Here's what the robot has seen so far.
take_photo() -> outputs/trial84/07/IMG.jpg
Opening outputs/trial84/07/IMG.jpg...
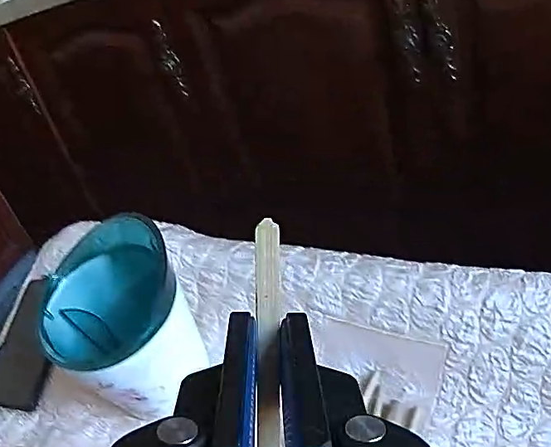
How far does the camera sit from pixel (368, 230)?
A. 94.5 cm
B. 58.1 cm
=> A
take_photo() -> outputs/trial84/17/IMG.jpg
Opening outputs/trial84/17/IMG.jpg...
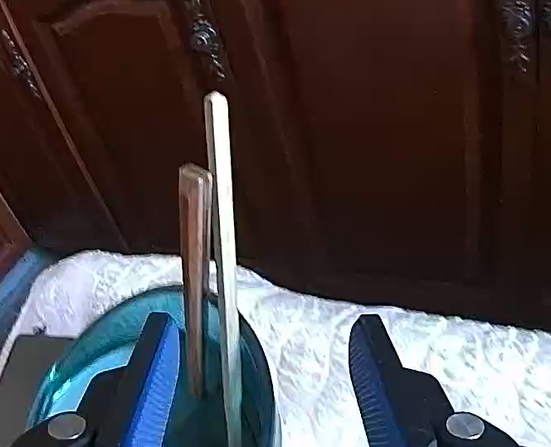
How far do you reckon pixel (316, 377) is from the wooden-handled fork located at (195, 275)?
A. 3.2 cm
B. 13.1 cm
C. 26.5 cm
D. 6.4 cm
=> B
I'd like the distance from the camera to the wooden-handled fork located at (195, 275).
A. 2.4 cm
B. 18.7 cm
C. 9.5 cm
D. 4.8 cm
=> B
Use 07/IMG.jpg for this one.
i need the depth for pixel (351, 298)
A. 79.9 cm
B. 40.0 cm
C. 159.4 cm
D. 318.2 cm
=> B
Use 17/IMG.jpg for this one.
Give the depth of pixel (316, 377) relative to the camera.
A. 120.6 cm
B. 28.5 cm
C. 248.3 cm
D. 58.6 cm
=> B
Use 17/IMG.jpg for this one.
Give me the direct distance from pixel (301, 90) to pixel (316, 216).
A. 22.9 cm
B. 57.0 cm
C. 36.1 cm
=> A
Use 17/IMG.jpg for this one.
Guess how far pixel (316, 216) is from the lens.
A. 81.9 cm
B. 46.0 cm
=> A
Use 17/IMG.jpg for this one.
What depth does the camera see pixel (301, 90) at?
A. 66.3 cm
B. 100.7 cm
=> A
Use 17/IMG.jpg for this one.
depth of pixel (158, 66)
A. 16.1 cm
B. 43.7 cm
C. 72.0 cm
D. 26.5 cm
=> C
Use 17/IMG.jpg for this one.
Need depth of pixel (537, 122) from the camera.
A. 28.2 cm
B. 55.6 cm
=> B
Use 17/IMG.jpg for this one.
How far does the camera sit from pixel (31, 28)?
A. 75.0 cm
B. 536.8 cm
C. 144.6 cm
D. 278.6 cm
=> A
